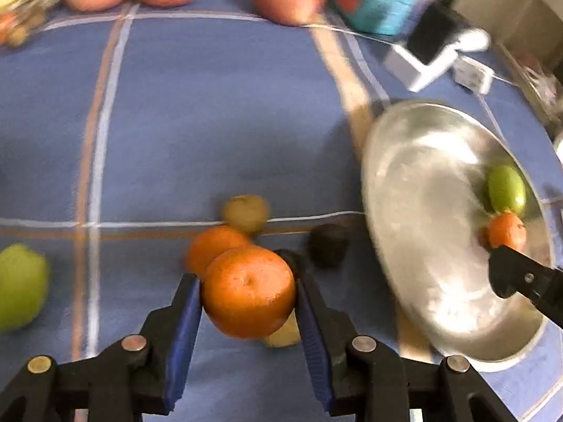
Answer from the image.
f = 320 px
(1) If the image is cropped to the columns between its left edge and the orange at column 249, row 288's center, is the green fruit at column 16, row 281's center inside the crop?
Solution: yes
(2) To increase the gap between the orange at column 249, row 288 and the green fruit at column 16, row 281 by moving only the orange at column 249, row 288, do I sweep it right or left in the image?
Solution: right
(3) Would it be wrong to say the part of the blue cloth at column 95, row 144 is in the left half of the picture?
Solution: no
